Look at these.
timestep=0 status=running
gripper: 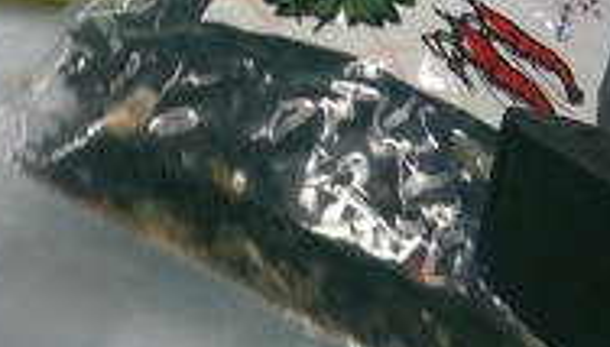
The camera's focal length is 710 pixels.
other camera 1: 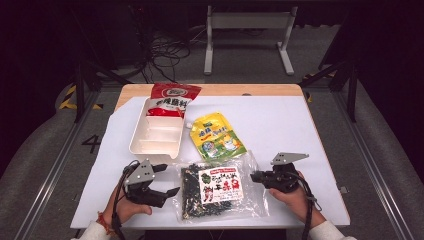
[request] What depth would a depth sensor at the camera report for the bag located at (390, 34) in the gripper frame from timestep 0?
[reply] 185 mm
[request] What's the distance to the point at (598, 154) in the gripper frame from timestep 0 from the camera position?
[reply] 94 mm
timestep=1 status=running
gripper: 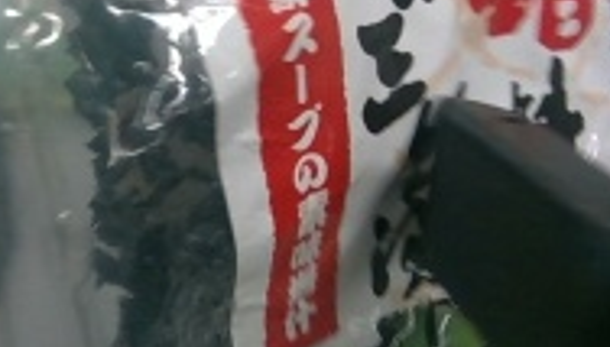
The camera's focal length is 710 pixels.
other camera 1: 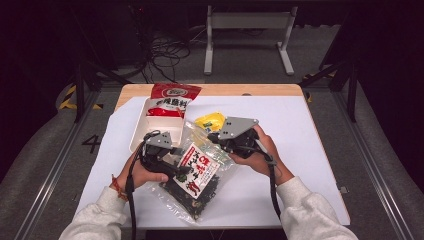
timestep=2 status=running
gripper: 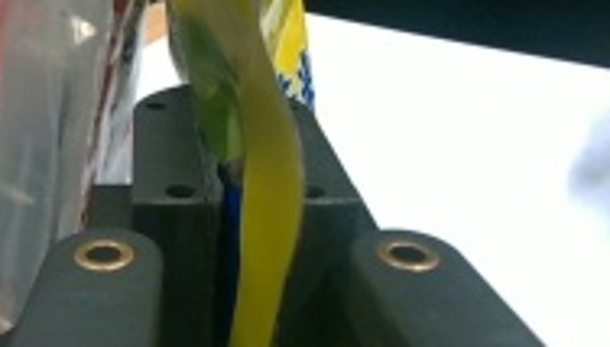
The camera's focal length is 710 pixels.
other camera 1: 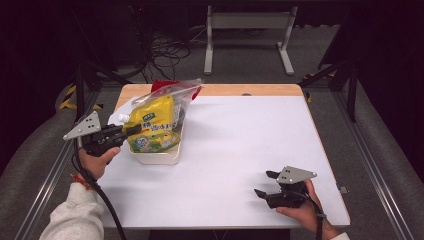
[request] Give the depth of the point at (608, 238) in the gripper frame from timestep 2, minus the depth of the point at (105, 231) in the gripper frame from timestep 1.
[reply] 359 mm
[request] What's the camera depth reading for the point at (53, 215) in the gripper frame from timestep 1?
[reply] 72 mm
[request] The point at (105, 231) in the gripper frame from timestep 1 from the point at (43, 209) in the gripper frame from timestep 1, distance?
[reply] 7 mm
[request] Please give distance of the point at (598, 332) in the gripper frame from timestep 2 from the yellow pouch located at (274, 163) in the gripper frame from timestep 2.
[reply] 323 mm
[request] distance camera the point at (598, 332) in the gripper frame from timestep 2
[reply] 363 mm
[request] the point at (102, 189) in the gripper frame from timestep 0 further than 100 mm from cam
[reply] yes
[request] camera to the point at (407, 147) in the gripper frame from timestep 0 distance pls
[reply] 170 mm
